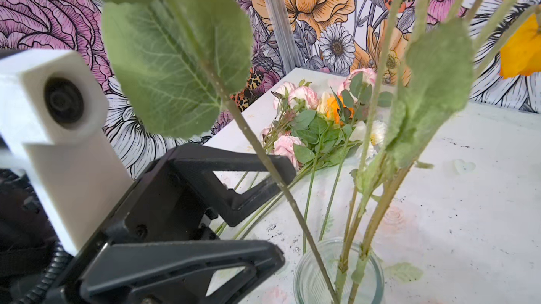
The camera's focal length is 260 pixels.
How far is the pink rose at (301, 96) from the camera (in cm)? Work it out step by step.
Real size ≈ 7.6 cm
Endpoints: (288, 95), (318, 98)
Size in the image = √((318 - 288)² + (98 - 95)²) = 30 px
Depth = focal length · real size / size in the image = 260 · 7.6 / 30 = 65.9 cm
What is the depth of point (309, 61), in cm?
85.7
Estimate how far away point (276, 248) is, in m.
0.114
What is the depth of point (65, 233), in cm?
12.1
